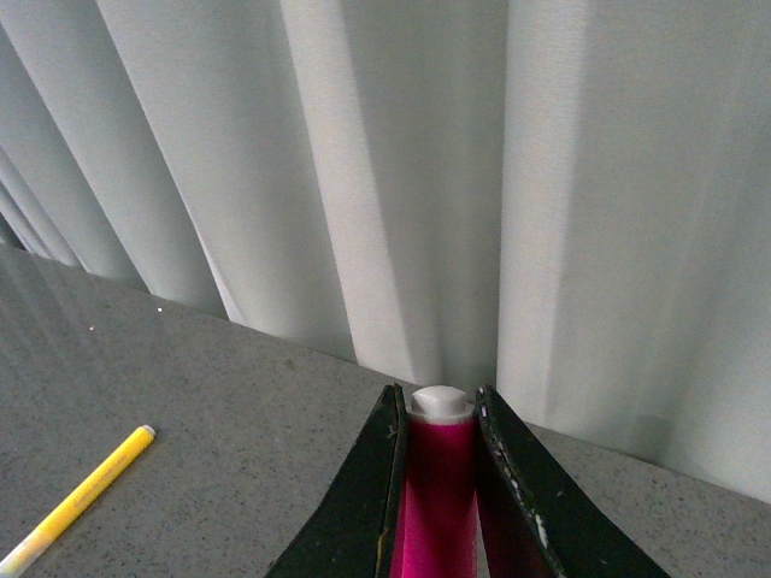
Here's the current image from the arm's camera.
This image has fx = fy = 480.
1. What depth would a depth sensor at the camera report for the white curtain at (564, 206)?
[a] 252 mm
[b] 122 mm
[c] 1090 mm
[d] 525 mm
[a]
